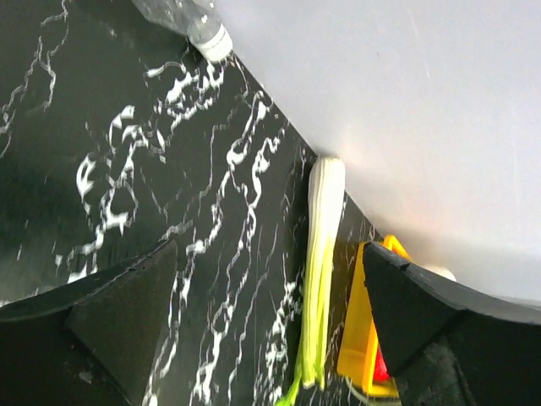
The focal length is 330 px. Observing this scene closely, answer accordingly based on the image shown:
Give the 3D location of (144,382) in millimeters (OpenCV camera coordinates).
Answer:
(-44, 61, 114)

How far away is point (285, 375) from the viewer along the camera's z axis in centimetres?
41.2

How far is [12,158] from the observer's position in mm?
196

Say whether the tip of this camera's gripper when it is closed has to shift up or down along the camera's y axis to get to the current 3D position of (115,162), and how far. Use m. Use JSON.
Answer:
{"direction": "up", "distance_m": 0.052}

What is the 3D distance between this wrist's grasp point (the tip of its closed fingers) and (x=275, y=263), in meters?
0.255

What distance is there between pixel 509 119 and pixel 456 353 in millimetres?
331

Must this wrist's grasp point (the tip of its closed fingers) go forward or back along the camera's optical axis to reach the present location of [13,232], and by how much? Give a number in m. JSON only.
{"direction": "forward", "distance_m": 0.047}

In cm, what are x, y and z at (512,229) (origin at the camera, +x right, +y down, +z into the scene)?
(37.3, 3.6, 50.4)

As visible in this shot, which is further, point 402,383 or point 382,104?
point 382,104

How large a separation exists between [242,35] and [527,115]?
28.2 centimetres

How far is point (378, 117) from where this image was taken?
1.213 feet

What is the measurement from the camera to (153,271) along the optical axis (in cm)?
12.1

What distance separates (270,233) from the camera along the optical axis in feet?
1.291

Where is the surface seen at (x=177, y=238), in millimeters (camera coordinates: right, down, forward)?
(-82, 29, 289)

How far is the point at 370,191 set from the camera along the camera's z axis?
0.534 meters

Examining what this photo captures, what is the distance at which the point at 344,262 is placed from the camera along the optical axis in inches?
21.64

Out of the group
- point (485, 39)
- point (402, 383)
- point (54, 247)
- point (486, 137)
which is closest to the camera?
point (402, 383)

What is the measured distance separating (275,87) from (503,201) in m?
0.344

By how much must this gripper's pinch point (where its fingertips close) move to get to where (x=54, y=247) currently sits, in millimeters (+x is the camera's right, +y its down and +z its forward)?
(-140, 8, 64)

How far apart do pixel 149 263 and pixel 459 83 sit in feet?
1.016

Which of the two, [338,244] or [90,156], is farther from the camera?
[338,244]

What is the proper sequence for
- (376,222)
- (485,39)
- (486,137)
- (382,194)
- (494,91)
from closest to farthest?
1. (485,39)
2. (494,91)
3. (486,137)
4. (382,194)
5. (376,222)

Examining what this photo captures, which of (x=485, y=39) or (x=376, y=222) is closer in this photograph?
(x=485, y=39)

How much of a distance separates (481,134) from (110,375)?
38.9cm

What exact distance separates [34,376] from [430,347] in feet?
0.293

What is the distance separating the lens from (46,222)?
0.688 feet

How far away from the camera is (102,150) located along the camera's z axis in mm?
238
